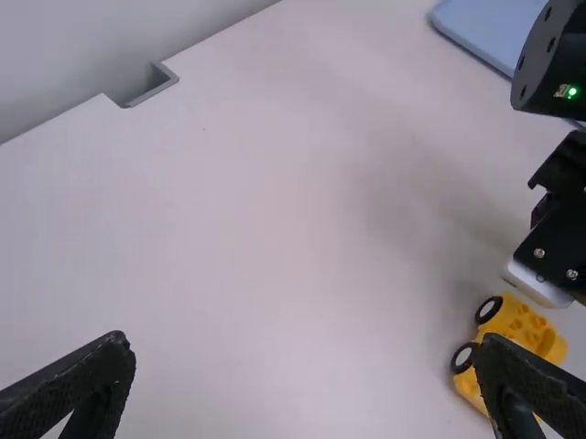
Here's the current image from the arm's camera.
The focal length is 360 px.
Operator: What distance is there between the surface at <12, 270> and the surface at <394, 295>, in cm? Answer in a sentence.
Robot: It's about 28.1 cm.
Operator: Depth-wise, the surface at <394, 295> or the surface at <567, 404>: which comes first? Tell me briefly.
Robot: Closer: the surface at <567, 404>
Operator: Checking: how far is the surface at <208, 110> from my camera right now, in cm? Answer in a sentence.
Robot: The surface at <208, 110> sits about 34.4 cm away.
Operator: From the camera, how far is the surface at <162, 286>, in cm? Tell me briefly.
Robot: Roughly 25.9 cm from the viewpoint.
Operator: Tell me the distance from the camera to the surface at <484, 318>. Report lengths in cm. Answer in a sentence.
Robot: That's 28.3 cm.
Operator: Based on this photo, what's the distance between the surface at <32, 353> and the surface at <208, 110>, in cm? Answer in a sentence.
Robot: It comes to 24.0 cm.
Operator: Given 30 cm, is the surface at <32, 353> nearer the camera than that? Reply YES or NO.
Robot: YES
